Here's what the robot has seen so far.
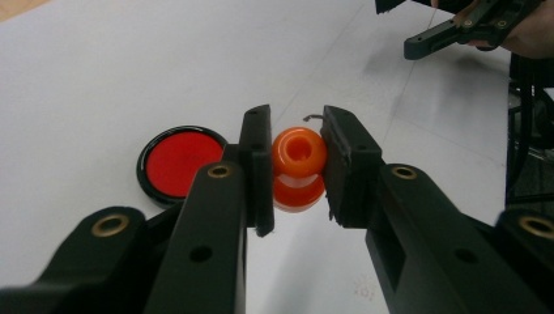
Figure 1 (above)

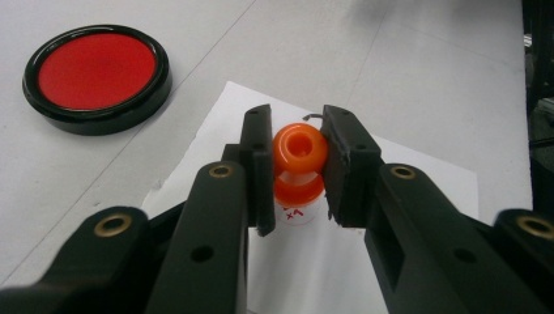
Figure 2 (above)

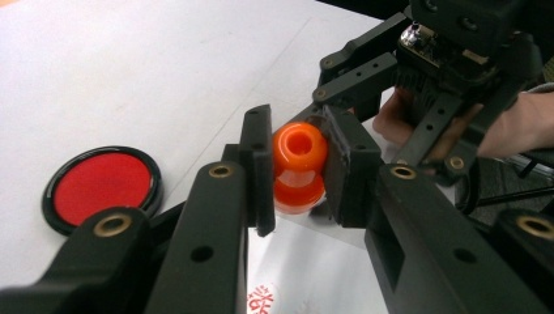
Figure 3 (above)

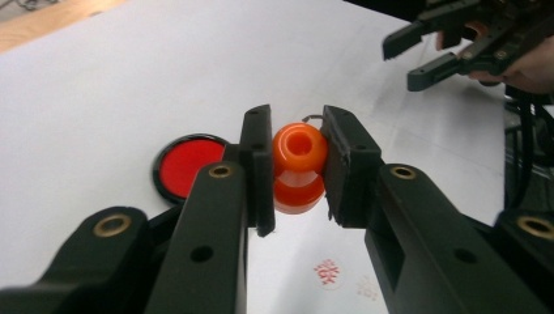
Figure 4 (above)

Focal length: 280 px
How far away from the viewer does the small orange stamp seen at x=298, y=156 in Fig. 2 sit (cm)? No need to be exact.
About 10 centimetres

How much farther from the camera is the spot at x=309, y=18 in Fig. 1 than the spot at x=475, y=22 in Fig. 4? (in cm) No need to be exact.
9 centimetres

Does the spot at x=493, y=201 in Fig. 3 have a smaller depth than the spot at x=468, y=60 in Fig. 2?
No

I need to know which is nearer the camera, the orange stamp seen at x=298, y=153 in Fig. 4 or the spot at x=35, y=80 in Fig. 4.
The orange stamp seen at x=298, y=153 in Fig. 4

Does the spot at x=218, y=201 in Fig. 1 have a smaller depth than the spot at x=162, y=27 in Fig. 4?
Yes

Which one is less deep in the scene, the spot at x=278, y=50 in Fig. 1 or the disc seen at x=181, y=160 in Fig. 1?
The disc seen at x=181, y=160 in Fig. 1

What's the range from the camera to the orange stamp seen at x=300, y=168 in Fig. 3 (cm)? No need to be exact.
About 10 centimetres

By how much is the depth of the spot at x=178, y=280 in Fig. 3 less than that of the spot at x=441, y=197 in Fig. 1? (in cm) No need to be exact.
2 centimetres

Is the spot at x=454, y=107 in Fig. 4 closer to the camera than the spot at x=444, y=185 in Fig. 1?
No

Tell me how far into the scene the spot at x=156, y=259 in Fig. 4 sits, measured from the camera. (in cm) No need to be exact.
About 6 centimetres

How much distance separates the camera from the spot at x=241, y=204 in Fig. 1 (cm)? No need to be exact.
About 7 centimetres

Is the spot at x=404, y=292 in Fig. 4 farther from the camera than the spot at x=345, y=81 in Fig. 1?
No

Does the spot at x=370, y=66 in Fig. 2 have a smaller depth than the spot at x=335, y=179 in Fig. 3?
No

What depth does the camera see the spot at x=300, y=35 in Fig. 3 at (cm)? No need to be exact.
About 36 centimetres

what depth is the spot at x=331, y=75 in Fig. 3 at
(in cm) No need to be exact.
About 17 centimetres

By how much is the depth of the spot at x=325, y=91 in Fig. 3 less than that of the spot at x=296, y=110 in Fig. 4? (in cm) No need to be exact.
13 centimetres

